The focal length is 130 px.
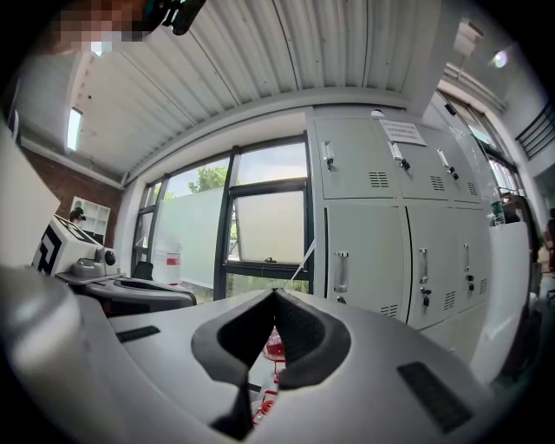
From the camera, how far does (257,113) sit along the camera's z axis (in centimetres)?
122.9

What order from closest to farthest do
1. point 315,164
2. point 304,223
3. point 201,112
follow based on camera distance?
point 315,164 → point 304,223 → point 201,112

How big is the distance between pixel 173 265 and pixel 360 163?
4.577 feet

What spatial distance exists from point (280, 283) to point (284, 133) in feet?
5.544

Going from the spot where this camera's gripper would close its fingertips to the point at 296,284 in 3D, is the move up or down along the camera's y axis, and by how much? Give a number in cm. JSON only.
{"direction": "down", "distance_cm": 52.6}

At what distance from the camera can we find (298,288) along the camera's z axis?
1.142 meters

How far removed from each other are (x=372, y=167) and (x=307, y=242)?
0.768m

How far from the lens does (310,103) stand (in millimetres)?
1092

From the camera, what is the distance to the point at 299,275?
1020mm

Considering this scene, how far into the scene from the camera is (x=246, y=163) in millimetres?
1579

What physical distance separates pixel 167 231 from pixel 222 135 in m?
1.701

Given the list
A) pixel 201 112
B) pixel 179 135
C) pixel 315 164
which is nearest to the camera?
pixel 315 164

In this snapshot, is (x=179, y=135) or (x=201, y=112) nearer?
(x=201, y=112)

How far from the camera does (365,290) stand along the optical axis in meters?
0.302

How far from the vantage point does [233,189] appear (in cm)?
141.7

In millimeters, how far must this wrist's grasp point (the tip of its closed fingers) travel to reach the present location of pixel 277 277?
1079

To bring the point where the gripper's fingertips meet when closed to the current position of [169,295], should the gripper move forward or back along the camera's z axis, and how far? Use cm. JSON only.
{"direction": "back", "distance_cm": 1.9}

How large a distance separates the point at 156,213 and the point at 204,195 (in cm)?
122.9

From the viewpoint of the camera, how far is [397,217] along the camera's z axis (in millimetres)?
336

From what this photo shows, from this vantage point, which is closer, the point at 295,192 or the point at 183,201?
the point at 295,192

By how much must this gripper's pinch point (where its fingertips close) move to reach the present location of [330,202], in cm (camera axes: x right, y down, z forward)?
(18.5, -12.2, 30.8)

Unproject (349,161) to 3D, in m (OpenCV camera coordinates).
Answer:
(0.271, -0.229, 0.426)

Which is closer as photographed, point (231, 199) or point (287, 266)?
point (287, 266)

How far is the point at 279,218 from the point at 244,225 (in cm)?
42.1

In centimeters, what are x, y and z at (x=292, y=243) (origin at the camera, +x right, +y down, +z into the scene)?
(15.0, 19.6, 125.6)

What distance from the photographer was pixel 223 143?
154.2 centimetres

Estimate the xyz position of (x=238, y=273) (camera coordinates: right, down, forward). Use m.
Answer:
(-0.384, 0.495, 1.207)
